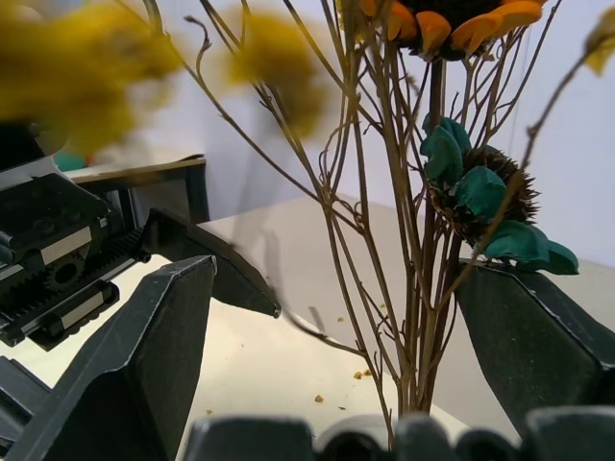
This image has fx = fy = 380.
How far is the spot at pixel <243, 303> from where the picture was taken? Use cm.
15.0 cm
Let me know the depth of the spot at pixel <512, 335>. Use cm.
7.8 cm
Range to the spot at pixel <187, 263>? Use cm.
9.6 cm
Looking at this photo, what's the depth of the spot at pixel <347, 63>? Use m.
0.102 m
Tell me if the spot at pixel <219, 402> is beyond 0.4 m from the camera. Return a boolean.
False
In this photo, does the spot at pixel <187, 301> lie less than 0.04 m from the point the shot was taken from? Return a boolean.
False
